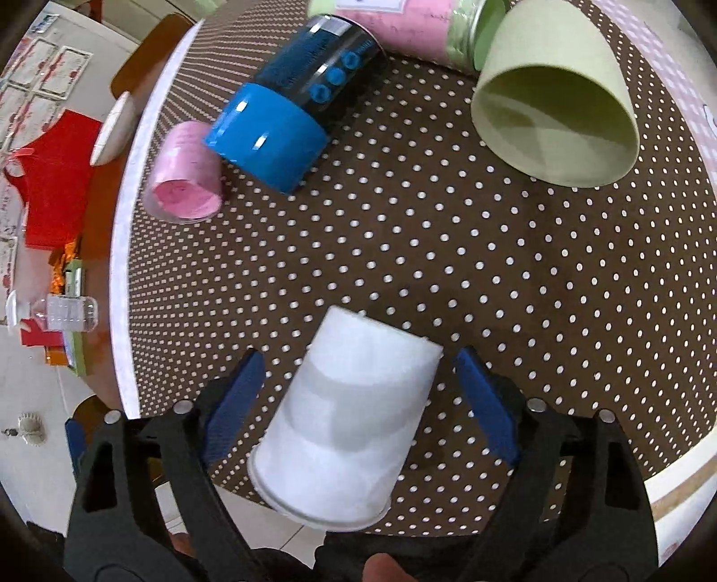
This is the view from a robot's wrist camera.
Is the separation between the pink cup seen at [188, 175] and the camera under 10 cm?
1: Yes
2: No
2
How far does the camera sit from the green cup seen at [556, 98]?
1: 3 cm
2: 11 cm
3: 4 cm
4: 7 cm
2
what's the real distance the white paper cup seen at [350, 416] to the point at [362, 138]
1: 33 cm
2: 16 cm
2
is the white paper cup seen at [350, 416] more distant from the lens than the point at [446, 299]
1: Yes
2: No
2
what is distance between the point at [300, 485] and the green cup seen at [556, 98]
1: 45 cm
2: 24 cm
2
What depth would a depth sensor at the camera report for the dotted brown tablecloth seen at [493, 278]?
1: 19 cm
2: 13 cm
2
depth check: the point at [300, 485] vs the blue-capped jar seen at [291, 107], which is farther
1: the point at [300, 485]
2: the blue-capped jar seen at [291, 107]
2
